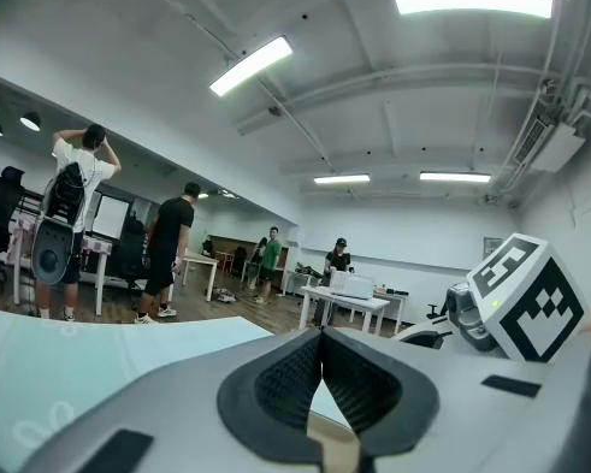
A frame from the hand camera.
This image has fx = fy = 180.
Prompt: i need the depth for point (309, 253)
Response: approximately 5.12 m

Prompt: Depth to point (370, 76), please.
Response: approximately 1.73 m

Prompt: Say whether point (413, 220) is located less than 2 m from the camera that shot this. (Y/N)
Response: N

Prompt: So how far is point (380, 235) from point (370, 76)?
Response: approximately 3.29 m

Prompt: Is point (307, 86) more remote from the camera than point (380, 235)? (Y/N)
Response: N

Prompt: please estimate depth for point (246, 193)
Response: approximately 3.97 m

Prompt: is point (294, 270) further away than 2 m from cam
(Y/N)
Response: Y

